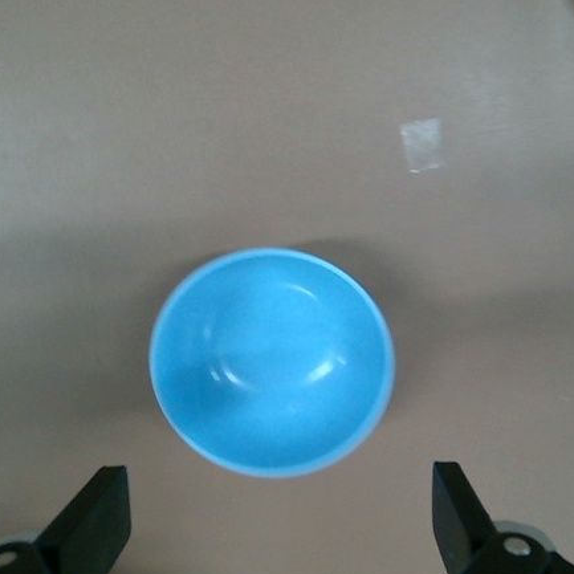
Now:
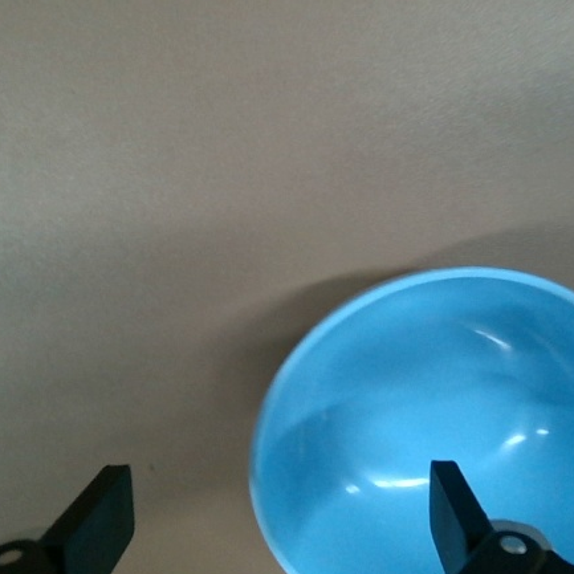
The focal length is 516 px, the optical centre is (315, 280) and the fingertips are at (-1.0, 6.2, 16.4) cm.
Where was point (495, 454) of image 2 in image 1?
[314, 372]
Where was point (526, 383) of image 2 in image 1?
[334, 331]
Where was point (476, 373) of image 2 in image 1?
[305, 321]
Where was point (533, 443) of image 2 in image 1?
[337, 368]
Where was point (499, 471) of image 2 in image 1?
[316, 382]
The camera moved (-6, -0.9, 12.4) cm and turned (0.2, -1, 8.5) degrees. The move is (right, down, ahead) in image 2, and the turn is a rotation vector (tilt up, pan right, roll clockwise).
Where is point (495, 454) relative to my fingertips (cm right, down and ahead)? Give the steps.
In image 1: (314, 372)
Lens distortion: small
Corrected for the turn = (314, 372) rotated by (-0.2, 1, -8.5) degrees = (337, 372)
Shift in x = 337 − 495 = -158 px
Pixels from centre = 337 − 315 = 22 px
Depth = (focal length × move right − pixels from centre × move ahead) / shift = (516 × (-6) − 22 × 12.4) / (-158) = (-3096 − 272.8) / (-158) = -3368.8 / (-158) = 21.3 cm
Right of the camera = (x − centre x) × depth / focal length = (495 − 315) × 21.3 / 516 = 7.4 cm
Down from the camera = (y − centre y) × depth / focal length = (454 − 280) × 21.3 / 516 = 7.2 cm
From the fingertips = (right, down, depth) − fingertips = (7.4, 7.2, 21.3) − (-1.0, 6.2, 16.4) = (8.4, 1.0, 4.9) cm
If I closed now, would that point be between the fingertips? no
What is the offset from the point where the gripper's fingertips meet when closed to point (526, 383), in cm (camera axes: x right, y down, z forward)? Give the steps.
In image 1: (334, 331)
Lens distortion: small
Corrected for the turn = (334, 331) rotated by (-0.2, 1, -8.5) degrees = (350, 329)
Shift in x = 350 − 526 = -176 px
Pixels from centre = 350 − 315 = 35 px
Depth = (focal length × move right − pixels from centre × move ahead) / shift = (516 × (-6) − 35 × 12.4) / (-176) = (-3096 − 434) / (-176) = -3530 / (-176) = 20.1 cm
Right of the camera = (x − centre x) × depth / focal length = (526 − 315) × 20.1 / 516 = 8.2 cm
Down from the camera = (y − centre y) × depth / focal length = (383 − 280) × 20.1 / 516 = 4.0 cm
From the fingertips = (right, down, depth) − fingertips = (8.2, 4.0, 20.1) − (-1.0, 6.2, 16.4) = (9.2, -2.2, 3.7) cm
If I closed now, would that point be between the fingertips? no
